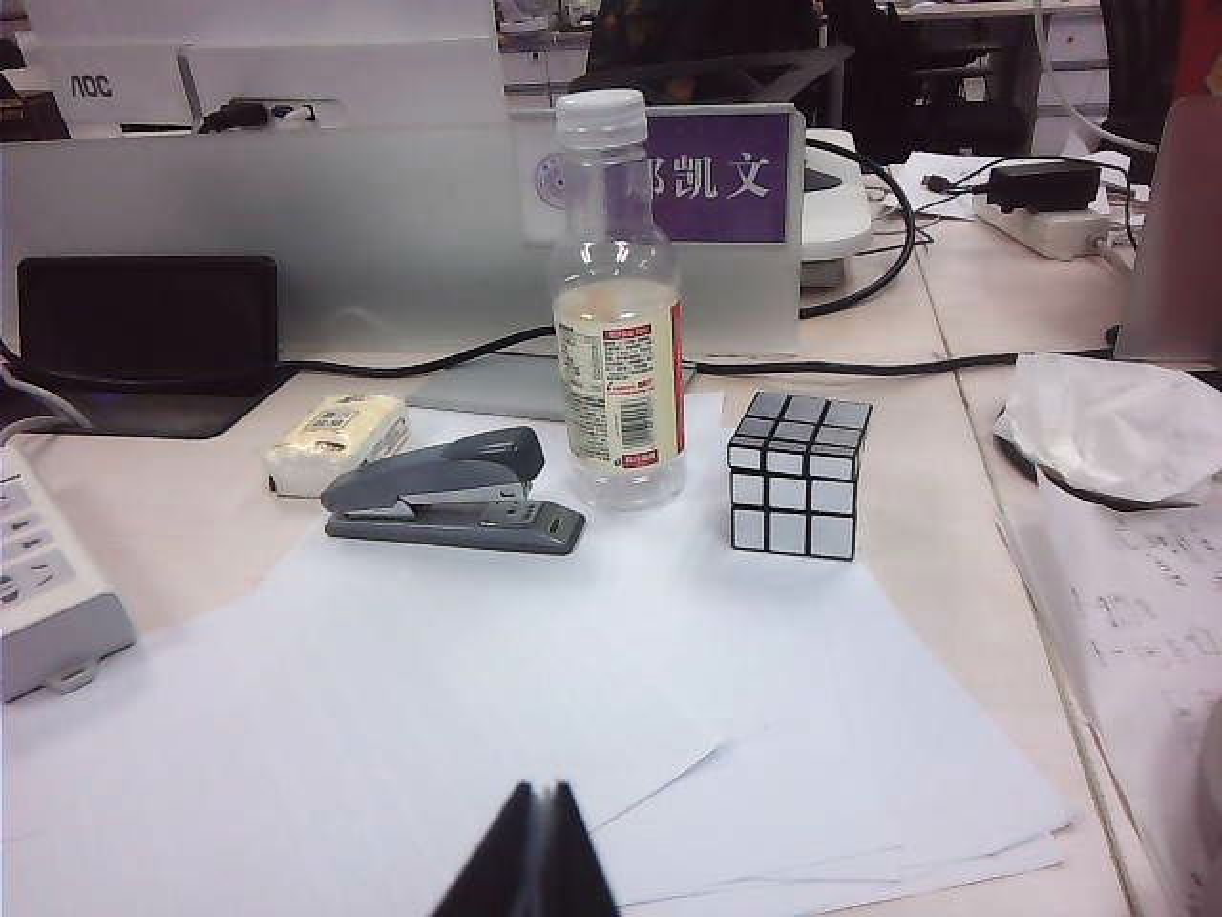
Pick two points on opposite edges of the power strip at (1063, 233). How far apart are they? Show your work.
True size ≈ 11.3 cm
Opposite edges: (988, 222), (1107, 240)
Size in the image = √((1107 − 988)² + (240 − 222)²) = 120 px
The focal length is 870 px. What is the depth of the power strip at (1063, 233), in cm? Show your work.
Distance = focal length × true size / size in the image = 870 × 11.3 / 120 = 81.9 cm
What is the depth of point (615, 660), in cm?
36.0
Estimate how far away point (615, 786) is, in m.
0.306
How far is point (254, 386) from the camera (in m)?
0.636
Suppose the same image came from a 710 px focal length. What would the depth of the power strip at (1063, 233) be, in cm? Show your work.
Distance = focal length × true size / size in the image = 710 × 11.3 / 120 = 66.9 cm
